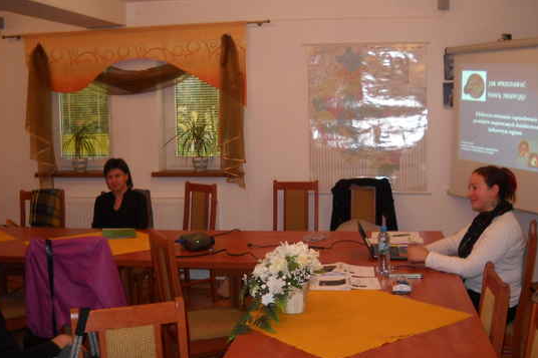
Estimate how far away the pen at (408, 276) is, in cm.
329.0
